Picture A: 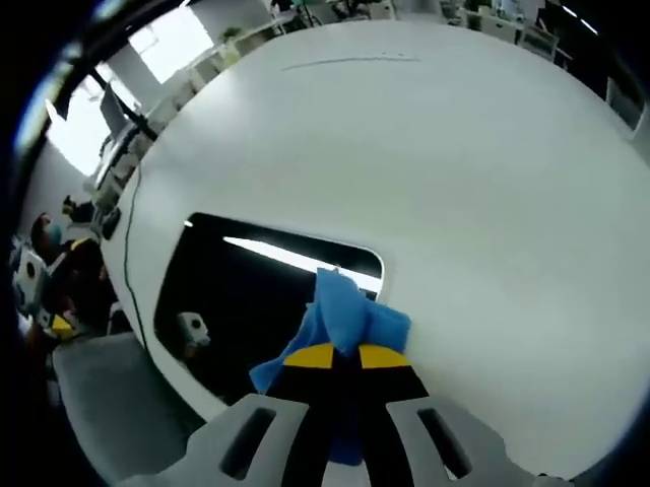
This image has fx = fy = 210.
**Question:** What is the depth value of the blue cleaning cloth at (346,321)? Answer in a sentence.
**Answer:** Measured from the camera, the blue cleaning cloth at (346,321) is 10.6 cm away.

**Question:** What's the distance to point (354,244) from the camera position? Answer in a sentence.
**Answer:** Seen from the camera, point (354,244) lies at a depth of 15.5 cm.

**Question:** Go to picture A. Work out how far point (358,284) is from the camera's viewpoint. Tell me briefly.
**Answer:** The scene depth at point (358,284) is 14.1 cm.

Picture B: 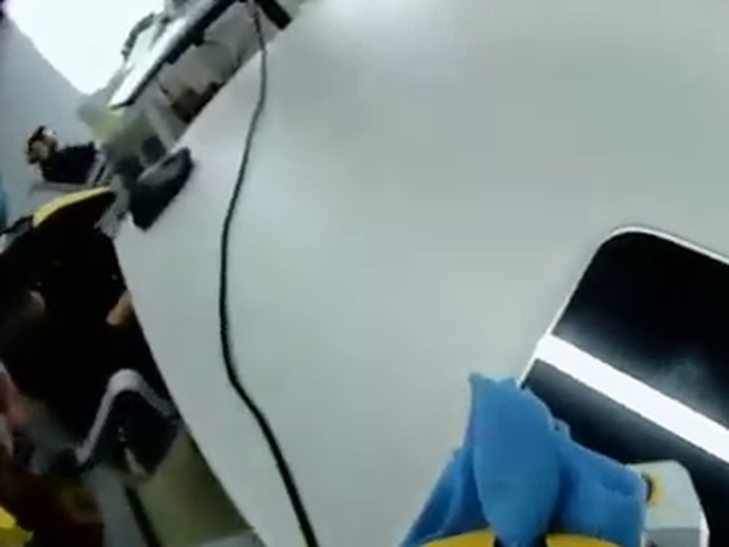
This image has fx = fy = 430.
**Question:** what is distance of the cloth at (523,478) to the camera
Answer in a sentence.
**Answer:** From where the picture was taken, the cloth at (523,478) is about 9.6 cm away.

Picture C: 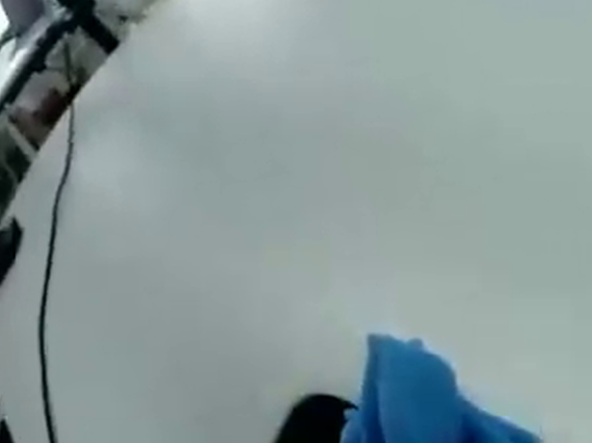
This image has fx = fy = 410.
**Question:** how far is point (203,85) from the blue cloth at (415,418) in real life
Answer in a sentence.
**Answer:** The distance separating the blue cloth at (415,418) and point (203,85) is roughly 28.9 cm.

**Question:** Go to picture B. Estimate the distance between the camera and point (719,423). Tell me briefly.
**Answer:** Along the camera's viewing axis, point (719,423) is 9.0 cm out.

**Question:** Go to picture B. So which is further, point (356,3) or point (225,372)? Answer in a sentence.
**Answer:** As for point (356,3) and point (225,372), the farther away is point (356,3).

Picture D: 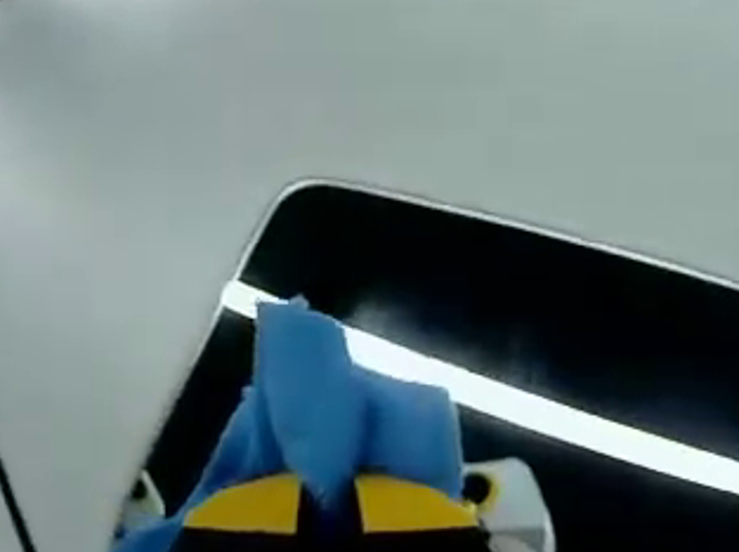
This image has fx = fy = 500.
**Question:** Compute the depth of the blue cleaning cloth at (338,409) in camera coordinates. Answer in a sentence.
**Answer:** The distance between the lens and the blue cleaning cloth at (338,409) is 11.0 cm.

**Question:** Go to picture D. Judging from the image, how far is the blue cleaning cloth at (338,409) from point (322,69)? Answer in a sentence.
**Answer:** The actual distance between the blue cleaning cloth at (338,409) and point (322,69) is close to 15.8 cm.

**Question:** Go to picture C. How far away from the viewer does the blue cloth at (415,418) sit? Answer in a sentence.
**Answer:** Seen from the camera, the blue cloth at (415,418) lies at a depth of 9.9 cm.

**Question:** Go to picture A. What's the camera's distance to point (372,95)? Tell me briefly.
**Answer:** From the lens, point (372,95) is about 22.1 cm away.

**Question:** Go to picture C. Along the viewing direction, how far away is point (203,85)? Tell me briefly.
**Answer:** The distance between the lens and point (203,85) is 31.0 cm.

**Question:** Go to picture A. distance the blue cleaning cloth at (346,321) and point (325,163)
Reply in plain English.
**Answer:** Straight-line distance, the blue cleaning cloth at (346,321) to point (325,163): 14.6 cm.

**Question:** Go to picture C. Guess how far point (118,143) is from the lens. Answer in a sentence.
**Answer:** From where the picture was taken, point (118,143) is about 34.1 cm away.

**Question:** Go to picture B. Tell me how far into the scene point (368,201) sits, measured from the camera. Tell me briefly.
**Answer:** The scene depth at point (368,201) is 23.1 cm.

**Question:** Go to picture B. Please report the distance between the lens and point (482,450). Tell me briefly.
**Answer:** Along the camera's viewing axis, point (482,450) is 10.5 cm out.

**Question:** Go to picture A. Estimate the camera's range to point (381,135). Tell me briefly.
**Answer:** In camera coordinates, point (381,135) has a depth of 19.0 cm.

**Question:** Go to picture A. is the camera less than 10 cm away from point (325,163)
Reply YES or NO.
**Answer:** NO

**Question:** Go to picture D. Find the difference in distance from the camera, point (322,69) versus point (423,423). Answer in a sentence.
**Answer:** From the camera, point (322,69) is more distant than point (423,423) by 9.6 cm.

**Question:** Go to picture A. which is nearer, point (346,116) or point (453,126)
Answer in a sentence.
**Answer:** In the comparison between point (346,116) and point (453,126), the closer to the camera is point (453,126).

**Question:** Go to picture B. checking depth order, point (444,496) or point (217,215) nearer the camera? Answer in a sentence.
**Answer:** Between point (444,496) and point (217,215), the one closer to the camera is point (444,496).

